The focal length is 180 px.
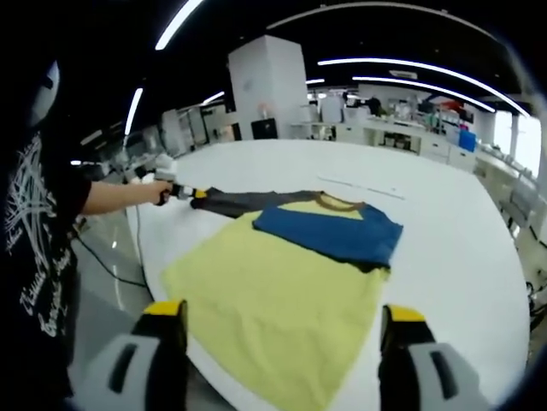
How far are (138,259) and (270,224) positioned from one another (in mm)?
378

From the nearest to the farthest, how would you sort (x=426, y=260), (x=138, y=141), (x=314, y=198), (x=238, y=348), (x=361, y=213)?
(x=238, y=348), (x=426, y=260), (x=361, y=213), (x=314, y=198), (x=138, y=141)

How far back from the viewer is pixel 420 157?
0.708m

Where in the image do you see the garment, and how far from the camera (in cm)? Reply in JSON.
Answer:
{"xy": [283, 300], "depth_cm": 24.3}

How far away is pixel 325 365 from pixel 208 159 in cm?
126.7

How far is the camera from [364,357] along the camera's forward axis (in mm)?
152

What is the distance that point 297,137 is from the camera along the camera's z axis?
9.029ft

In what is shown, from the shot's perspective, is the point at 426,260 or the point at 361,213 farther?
the point at 361,213

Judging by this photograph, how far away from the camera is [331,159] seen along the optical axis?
0.730 metres

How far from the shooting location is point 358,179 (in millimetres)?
539

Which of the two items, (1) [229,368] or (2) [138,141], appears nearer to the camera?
(1) [229,368]

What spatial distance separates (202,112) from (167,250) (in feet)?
18.908

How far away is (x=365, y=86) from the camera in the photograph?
4.093 metres

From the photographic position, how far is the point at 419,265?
0.233m

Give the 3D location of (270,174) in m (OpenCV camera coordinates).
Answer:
(-0.041, -0.178, 0.663)

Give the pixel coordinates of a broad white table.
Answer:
(444, 231)

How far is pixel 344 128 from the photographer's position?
2090mm

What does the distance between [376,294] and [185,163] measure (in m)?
1.441

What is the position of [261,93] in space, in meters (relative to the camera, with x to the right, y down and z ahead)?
(-0.317, -2.077, 2.385)
